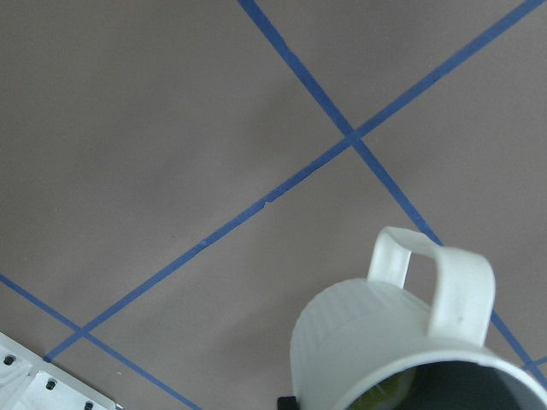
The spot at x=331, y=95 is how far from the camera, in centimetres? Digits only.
33.4
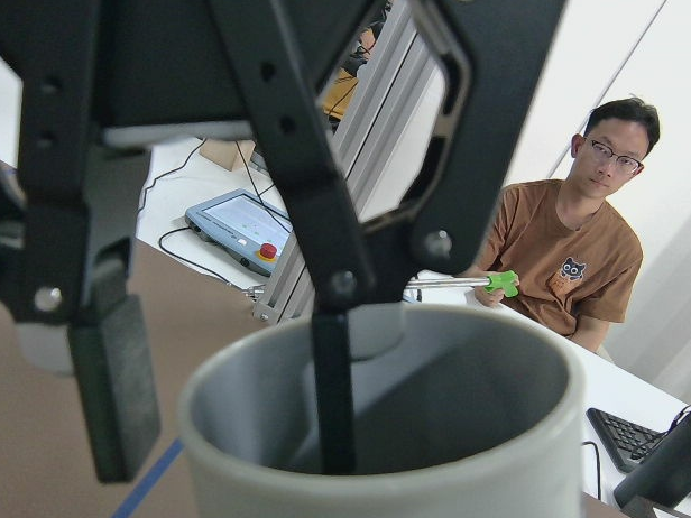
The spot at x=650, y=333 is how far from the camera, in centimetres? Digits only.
243.4
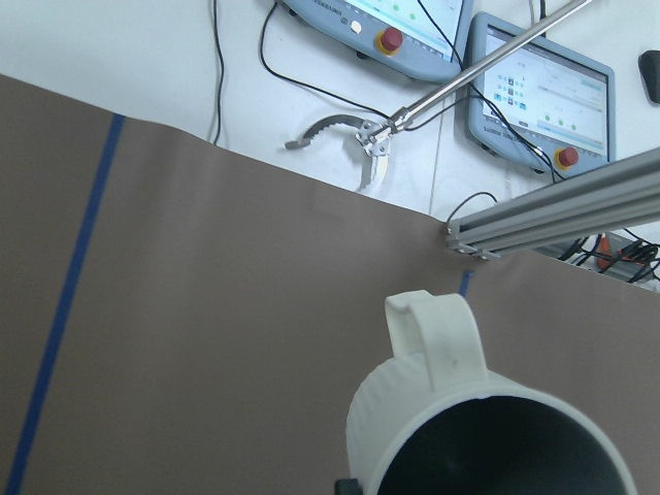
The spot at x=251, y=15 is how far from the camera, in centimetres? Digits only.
63.3
